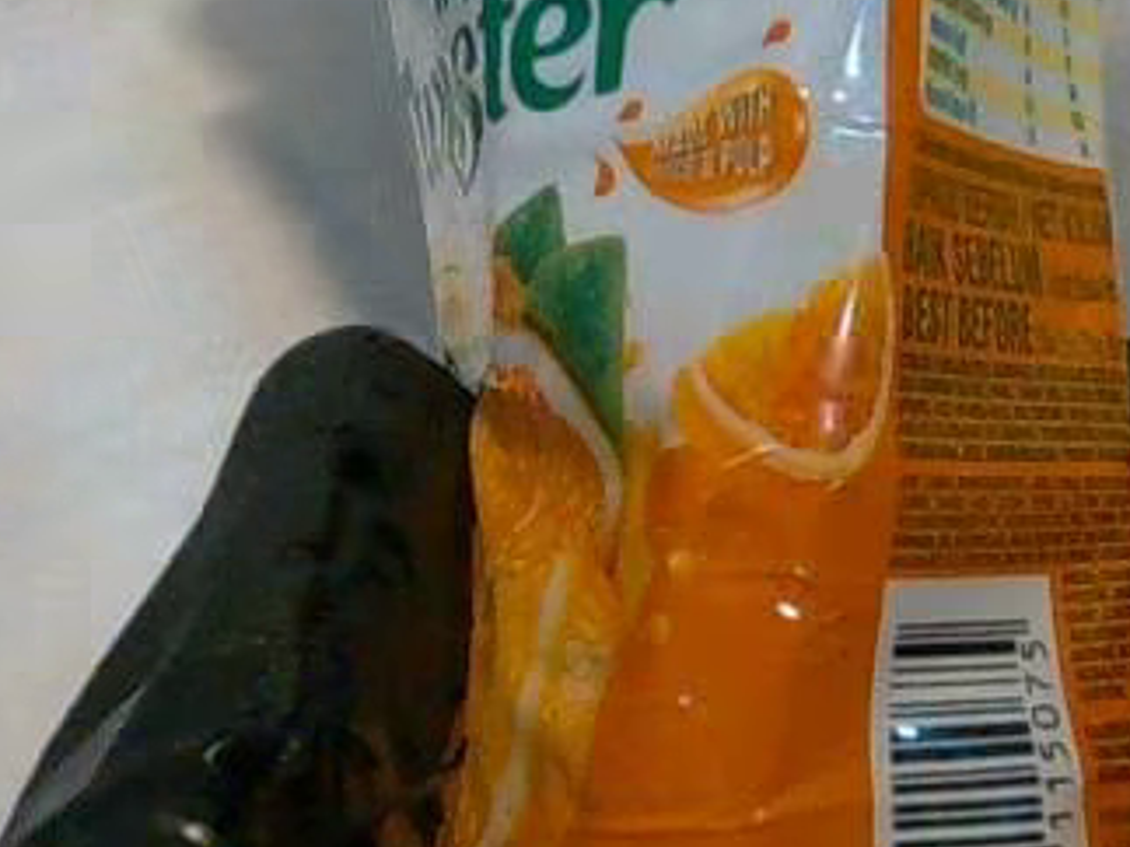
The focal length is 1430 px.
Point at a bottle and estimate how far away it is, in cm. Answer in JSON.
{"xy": [760, 320], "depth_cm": 7.2}
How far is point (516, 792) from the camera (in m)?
0.072
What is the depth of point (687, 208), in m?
0.075
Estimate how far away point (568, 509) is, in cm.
7.5
